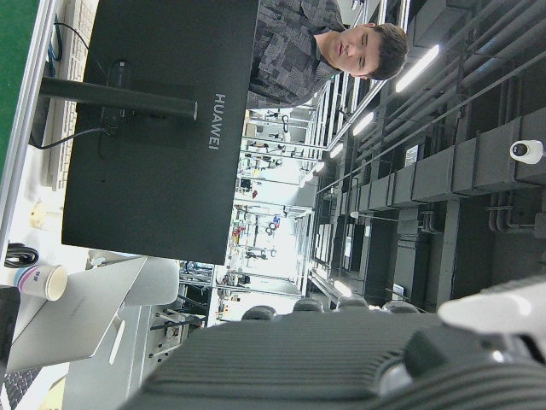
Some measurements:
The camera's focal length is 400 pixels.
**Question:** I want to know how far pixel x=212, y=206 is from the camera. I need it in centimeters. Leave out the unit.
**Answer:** 73.1

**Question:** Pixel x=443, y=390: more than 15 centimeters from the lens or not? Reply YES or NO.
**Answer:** NO

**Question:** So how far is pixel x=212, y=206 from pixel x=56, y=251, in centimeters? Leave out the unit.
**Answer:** 41.1

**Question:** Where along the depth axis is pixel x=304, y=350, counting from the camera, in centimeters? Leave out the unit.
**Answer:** 9.3

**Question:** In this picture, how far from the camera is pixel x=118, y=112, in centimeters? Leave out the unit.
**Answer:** 72.9

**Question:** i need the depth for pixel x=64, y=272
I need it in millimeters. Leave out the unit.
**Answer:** 796

